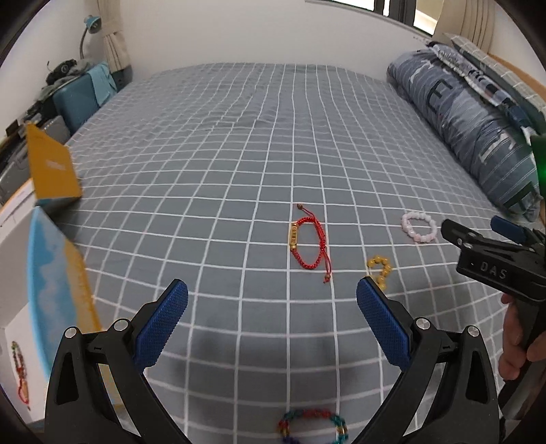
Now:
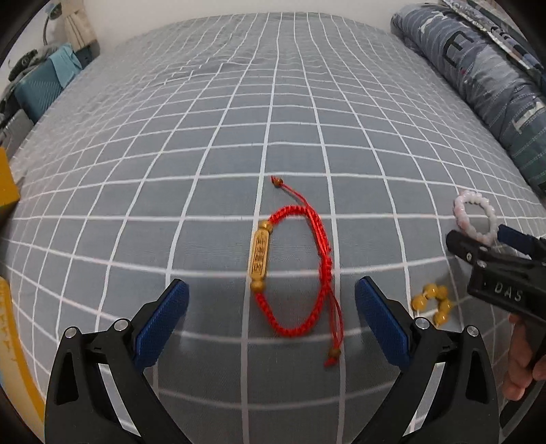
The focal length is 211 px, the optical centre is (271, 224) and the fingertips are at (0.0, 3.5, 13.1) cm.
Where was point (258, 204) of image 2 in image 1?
[290, 216]
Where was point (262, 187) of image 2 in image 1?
[292, 208]
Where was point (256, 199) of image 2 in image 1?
[290, 214]
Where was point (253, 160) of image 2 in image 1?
[286, 195]
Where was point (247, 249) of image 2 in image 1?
[287, 234]
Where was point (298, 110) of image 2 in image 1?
[309, 165]
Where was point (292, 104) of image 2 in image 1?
[306, 161]
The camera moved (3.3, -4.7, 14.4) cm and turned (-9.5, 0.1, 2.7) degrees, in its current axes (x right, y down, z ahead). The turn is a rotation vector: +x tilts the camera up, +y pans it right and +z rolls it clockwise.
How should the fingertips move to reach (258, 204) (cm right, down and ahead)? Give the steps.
In image 1: (290, 216)
Lens distortion: small
With the camera's turn undone = (290, 216) rotated by (9.5, -0.1, -2.7) degrees = (289, 180)
Parallax in x = 289 - 258 = 31 px
Pixels from centre = 289 - 271 = 18 px
Depth = (focal length * move right - pixels from centre * move ahead) / parallax = (211 * 3.3 - 18 * 14.4) / 31 = (696.3 - 259.2) / 31 = 437.1 / 31 = 14.1 cm
Right of the camera = (x - centre x) * depth / focal length = (258 - 271) * 14.1 / 211 = -0.9 cm
Down from the camera = (y - centre y) * depth / focal length = (204 - 224) * 14.1 / 211 = -1.3 cm
From the fingertips = (right, down, depth) - fingertips = (-0.9, -1.3, 14.1) - (0.0, 3.5, 13.1) = (-0.9, -4.8, 1.0) cm
Would the fingertips close on that exact spot? no
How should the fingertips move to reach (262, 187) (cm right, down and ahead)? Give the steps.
In image 1: (292, 208)
Lens distortion: small
With the camera's turn undone = (292, 208) rotated by (9.5, -0.1, -2.7) degrees = (291, 171)
Parallax in x = 291 - 262 = 29 px
Pixels from centre = 291 - 271 = 20 px
Depth = (focal length * move right - pixels from centre * move ahead) / parallax = (211 * 3.3 - 20 * 14.4) / 29 = (696.3 - 288) / 29 = 408.3 / 29 = 14.1 cm
Right of the camera = (x - centre x) * depth / focal length = (262 - 271) * 14.1 / 211 = -0.6 cm
Down from the camera = (y - centre y) * depth / focal length = (187 - 224) * 14.1 / 211 = -2.5 cm
From the fingertips = (right, down, depth) - fingertips = (-0.6, -2.5, 14.1) - (0.0, 3.5, 13.1) = (-0.6, -6.0, 1.0) cm
Would the fingertips close on that exact spot? no
